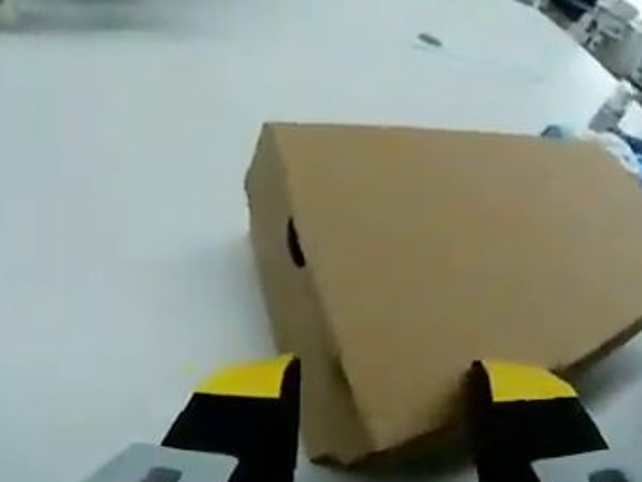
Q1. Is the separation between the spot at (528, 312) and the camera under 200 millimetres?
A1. yes

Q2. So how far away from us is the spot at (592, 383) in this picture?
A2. 243 millimetres

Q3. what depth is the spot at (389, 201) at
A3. 161 millimetres

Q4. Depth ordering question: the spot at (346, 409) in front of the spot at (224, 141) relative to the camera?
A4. yes

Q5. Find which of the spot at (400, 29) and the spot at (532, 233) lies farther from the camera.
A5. the spot at (400, 29)

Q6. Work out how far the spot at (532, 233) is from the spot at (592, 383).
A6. 177 millimetres

